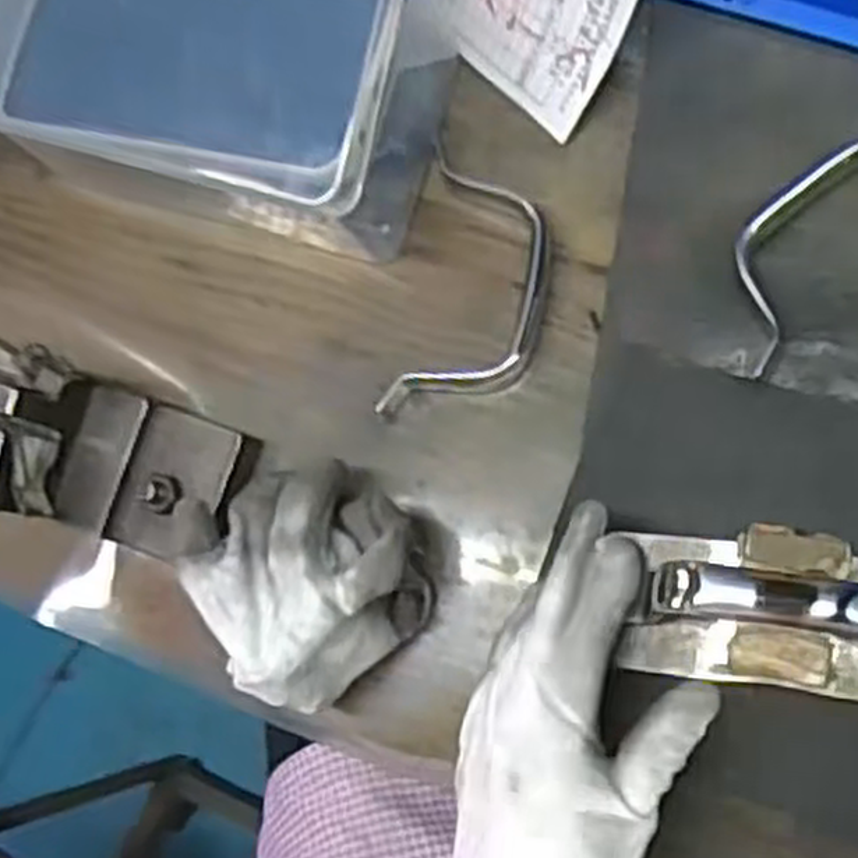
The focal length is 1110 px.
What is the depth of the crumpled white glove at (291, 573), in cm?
44.8
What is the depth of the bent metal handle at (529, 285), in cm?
46.5
